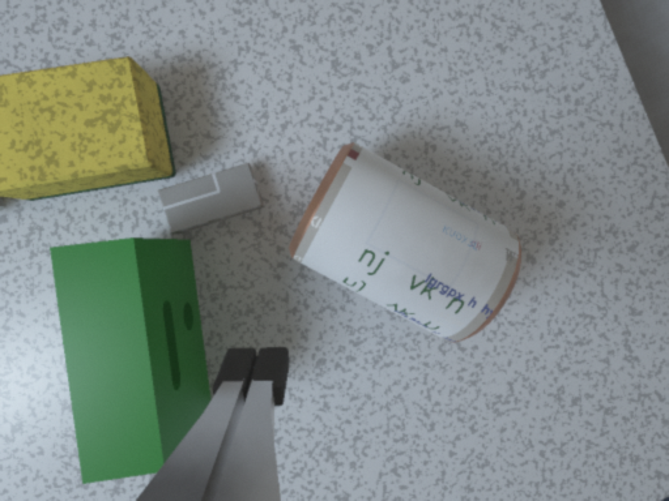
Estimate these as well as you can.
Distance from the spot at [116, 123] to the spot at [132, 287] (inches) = 4in
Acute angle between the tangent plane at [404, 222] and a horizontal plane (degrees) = 9°
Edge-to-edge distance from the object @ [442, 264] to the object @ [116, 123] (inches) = 3in
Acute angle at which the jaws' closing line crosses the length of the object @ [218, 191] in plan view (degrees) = 16°
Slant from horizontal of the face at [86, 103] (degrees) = 0°
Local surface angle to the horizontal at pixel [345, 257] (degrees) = 38°
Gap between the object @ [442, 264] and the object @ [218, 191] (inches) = 1in
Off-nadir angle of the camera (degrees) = 3°
